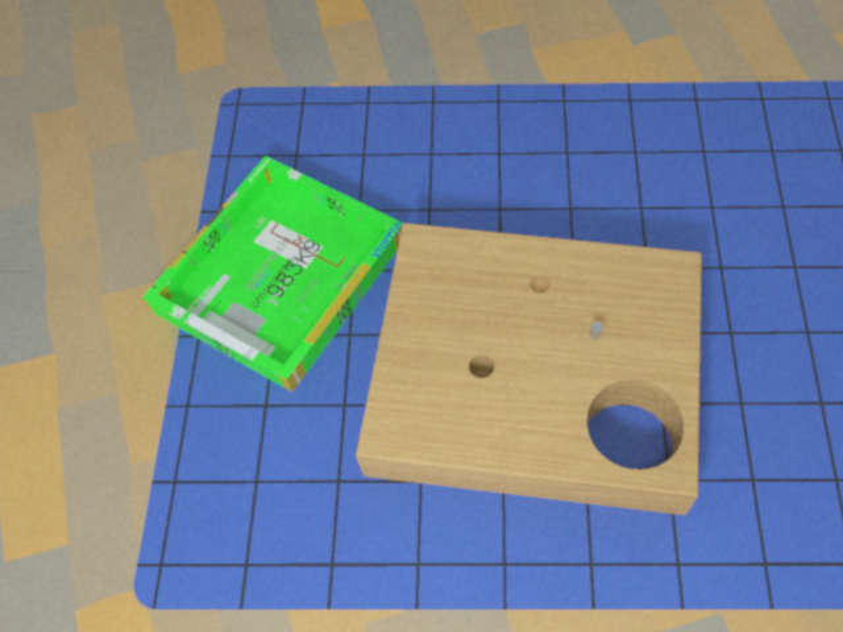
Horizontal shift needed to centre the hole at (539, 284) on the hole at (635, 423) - 7.5 centimetres
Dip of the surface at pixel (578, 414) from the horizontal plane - 0°
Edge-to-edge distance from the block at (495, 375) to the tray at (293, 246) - 0.5 centimetres
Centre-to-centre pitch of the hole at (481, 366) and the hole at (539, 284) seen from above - 4.7 centimetres
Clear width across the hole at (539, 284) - 0.9 centimetres
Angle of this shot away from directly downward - 29°
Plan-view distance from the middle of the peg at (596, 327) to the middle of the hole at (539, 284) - 3.4 centimetres
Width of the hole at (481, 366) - 1.1 centimetres
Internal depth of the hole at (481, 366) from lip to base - 1.5 centimetres
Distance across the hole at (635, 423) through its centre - 3.9 centimetres
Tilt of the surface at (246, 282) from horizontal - 0°
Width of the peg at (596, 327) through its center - 0.5 centimetres
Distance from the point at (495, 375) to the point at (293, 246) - 12.7 centimetres
